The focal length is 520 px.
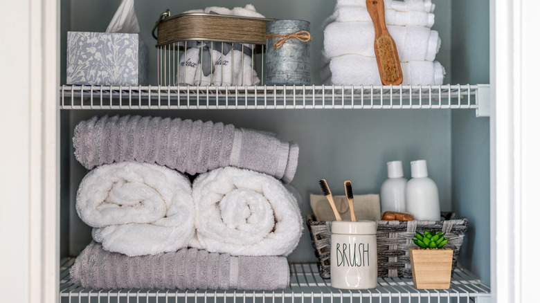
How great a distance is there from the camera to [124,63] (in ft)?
3.29

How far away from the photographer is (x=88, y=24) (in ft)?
4.23

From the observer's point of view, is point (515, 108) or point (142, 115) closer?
point (515, 108)

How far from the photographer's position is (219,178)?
1021 mm

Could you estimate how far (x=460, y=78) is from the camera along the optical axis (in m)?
1.22

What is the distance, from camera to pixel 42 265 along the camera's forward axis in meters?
0.83

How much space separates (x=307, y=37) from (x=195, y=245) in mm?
461

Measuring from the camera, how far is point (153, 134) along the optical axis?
102cm

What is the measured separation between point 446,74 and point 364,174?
1.07 feet

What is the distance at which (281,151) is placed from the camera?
41.1 inches

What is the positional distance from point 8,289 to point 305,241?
2.26ft

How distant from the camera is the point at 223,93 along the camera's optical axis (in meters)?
1.02

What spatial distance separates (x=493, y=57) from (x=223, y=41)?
19.8 inches

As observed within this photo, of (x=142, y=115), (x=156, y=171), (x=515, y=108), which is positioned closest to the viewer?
(x=515, y=108)

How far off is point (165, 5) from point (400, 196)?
2.42 feet

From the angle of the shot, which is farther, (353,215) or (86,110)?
(86,110)

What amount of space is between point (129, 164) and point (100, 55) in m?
0.22

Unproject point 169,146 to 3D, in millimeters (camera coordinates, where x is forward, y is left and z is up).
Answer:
(1022, 196, 10)

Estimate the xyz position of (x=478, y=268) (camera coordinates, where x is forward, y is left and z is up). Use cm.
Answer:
(110, -44, -25)

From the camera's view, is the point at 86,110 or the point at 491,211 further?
the point at 86,110

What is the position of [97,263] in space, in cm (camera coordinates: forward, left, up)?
(98, 33, -21)

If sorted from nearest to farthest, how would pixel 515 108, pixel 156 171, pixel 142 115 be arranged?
pixel 515 108 → pixel 156 171 → pixel 142 115

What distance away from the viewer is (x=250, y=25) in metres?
1.06
